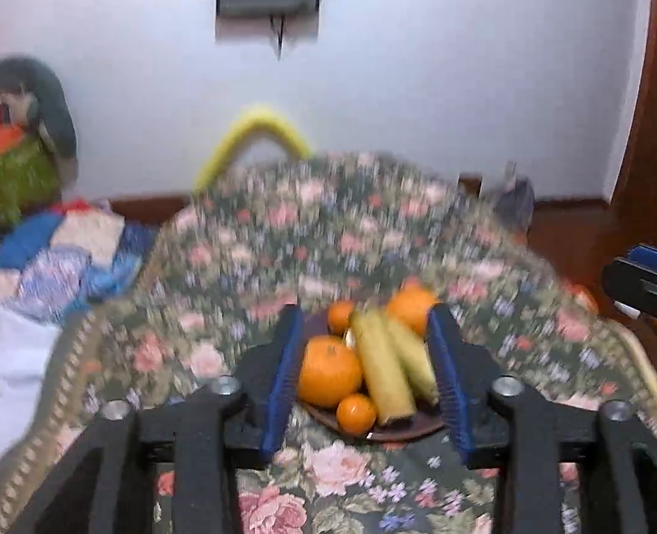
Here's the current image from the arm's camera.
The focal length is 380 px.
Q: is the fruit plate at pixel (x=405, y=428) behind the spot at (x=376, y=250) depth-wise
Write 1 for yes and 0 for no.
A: 0
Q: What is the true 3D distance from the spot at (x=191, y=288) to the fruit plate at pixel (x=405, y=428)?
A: I'd say 0.382 m.
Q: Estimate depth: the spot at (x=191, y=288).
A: It's about 0.552 m away.
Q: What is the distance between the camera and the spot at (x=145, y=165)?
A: The depth is 1.487 m.
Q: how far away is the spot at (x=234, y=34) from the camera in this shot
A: Looks like 1.245 m.
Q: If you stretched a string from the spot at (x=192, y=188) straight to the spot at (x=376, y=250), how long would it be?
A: 1.229 m
